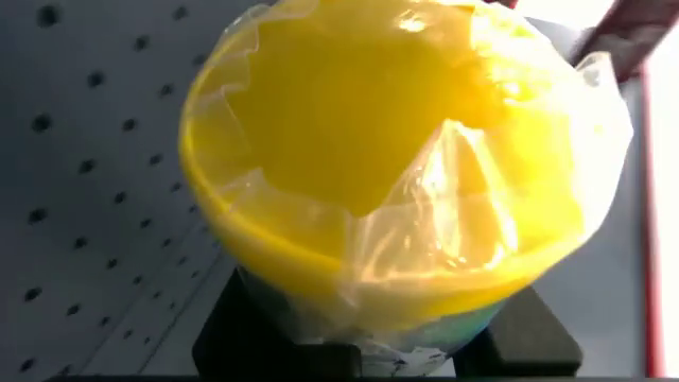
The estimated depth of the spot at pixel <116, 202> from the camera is 0.167 m.
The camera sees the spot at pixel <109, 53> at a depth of 0.138 m.
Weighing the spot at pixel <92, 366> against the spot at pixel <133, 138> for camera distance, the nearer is the spot at pixel <133, 138>.
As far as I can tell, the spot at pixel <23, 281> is 0.141 m from the camera.
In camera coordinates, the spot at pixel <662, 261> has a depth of 0.251 m.
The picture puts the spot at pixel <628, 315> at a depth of 0.225 m.
